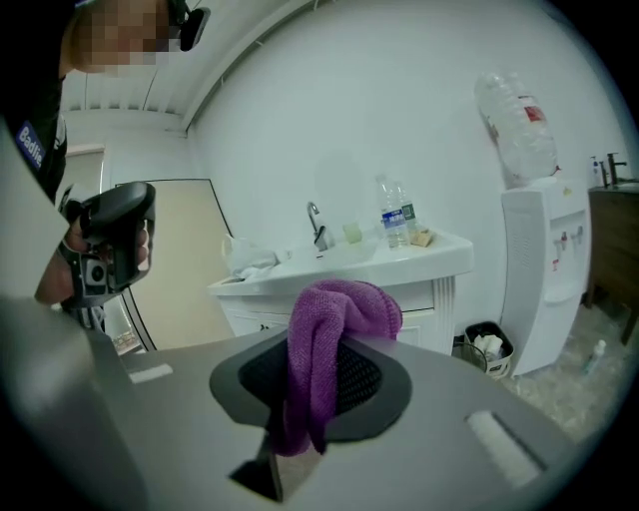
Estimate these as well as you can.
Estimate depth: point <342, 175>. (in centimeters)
76.0 centimeters
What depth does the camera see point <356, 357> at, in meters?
0.069 meters
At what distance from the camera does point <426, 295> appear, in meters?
0.295 meters
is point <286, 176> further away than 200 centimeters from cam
no
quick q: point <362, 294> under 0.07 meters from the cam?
no
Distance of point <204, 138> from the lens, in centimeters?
123.9 centimeters
